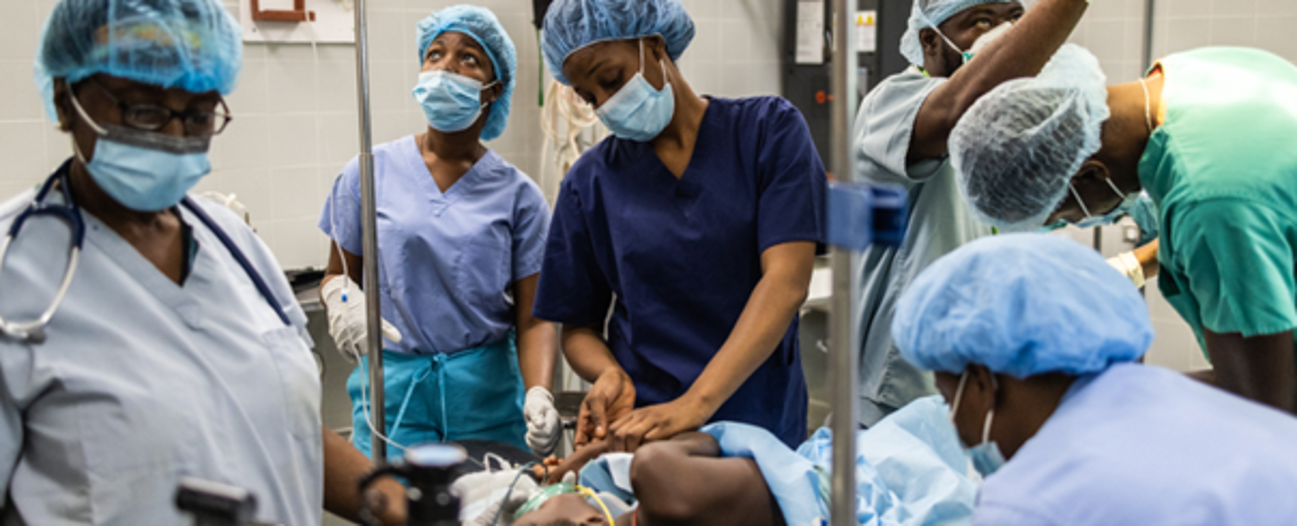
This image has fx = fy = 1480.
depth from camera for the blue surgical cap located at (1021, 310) Somewhere near 5 feet.
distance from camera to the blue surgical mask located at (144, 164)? The blue surgical mask located at (144, 164) sits about 5 feet away.
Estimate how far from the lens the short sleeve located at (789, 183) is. 7 feet, roughly.
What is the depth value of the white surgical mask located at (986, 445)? Close to 5 feet.
